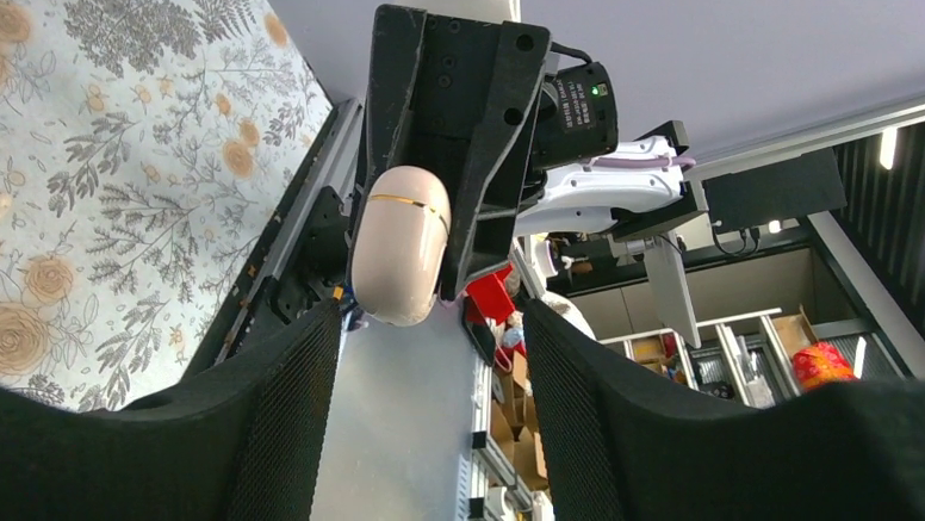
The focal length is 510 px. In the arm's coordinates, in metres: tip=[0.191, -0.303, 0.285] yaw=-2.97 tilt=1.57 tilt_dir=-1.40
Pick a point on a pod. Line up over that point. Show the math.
Pod: at (405, 217)
Where the gripper would land: left of the picture
Gap right in the picture ≈ -0.028 m, ignoring height (the point only appears right of the landing spot because of the viewpoint)
Gap up in the picture ≈ 0.009 m
Picture right, in the arm's axes = (cos(yaw), sin(yaw)) = (cos(-2.97), sin(-2.97)) = (-0.985, -0.171)
Picture up, in the arm's axes = (-sin(yaw), cos(yaw)) = (0.171, -0.985)
Move = gap right * picture right + gap up * picture up = -0.028 * (-0.985, -0.171) + 0.009 * (0.171, -0.985) = (0.029, -0.004) m
New position = tip + move = (0.191, -0.303) + (0.029, -0.004) = (0.220, -0.307) m
Length of the move = sqrt(0.029^2 + (-0.004)^2) = 0.029 m
Lined up already (within 0.02 m)? 0.029 >= 0.02, so no
